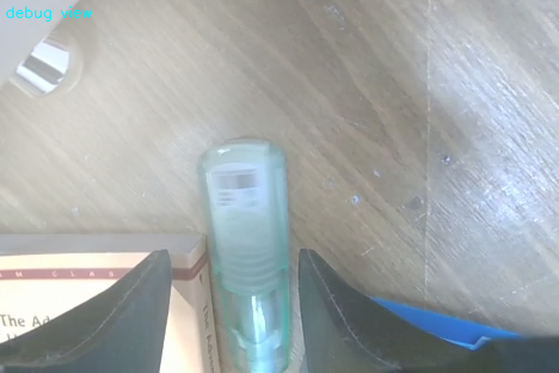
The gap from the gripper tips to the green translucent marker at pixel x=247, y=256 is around 0.005 meters.
